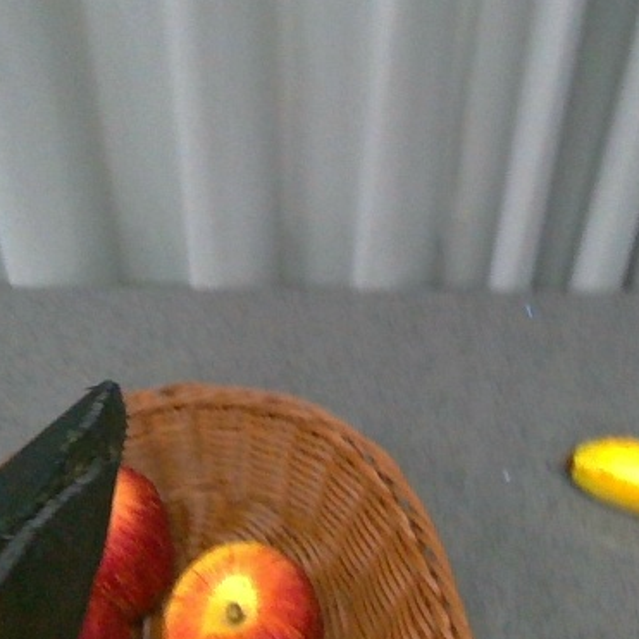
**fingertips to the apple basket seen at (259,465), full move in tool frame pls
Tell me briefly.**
4.6 centimetres left, 23.3 centimetres down and 19.9 centimetres forward, gripper frame.

